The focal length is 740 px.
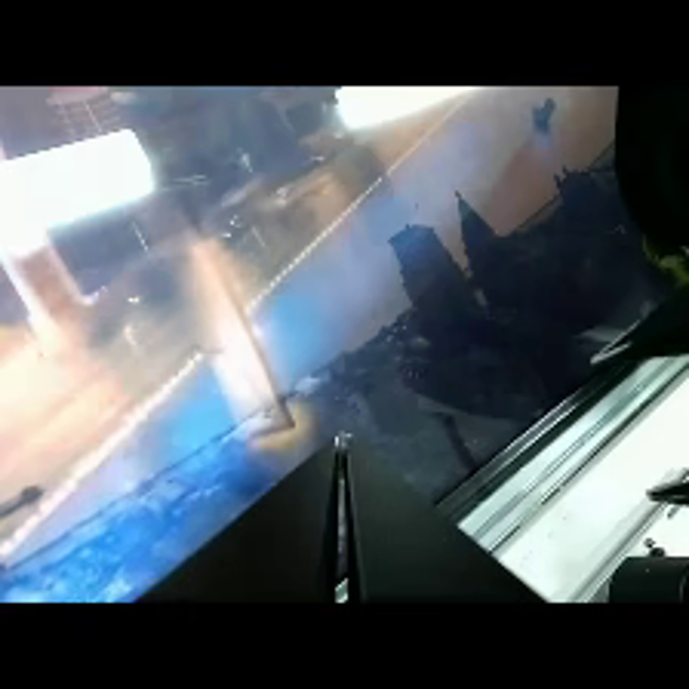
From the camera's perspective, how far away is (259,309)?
564 mm

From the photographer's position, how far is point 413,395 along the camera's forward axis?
645 millimetres

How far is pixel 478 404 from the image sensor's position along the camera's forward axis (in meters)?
0.692

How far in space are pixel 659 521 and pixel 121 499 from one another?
0.536 meters

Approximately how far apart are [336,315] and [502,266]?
210 millimetres

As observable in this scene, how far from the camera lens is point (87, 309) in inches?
19.35

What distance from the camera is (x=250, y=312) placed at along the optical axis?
559 millimetres

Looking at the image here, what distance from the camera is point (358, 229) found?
0.630 meters

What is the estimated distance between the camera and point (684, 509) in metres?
0.751

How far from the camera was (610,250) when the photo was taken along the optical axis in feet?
2.689

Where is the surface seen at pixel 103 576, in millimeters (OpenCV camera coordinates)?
(-140, 142, 474)

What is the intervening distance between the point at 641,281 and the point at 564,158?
0.554 ft

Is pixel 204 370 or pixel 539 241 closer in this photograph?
pixel 204 370

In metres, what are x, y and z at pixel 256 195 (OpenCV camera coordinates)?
(-0.050, -0.126, 0.581)

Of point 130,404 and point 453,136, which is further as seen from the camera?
point 453,136

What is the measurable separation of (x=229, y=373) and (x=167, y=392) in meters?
0.050

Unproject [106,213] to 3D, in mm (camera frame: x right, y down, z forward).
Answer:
(-149, -99, 512)

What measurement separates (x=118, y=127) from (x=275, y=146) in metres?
0.129

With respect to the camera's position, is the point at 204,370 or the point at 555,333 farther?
the point at 555,333

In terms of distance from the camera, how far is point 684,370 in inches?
34.11

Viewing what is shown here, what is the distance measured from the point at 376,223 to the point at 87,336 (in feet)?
0.904
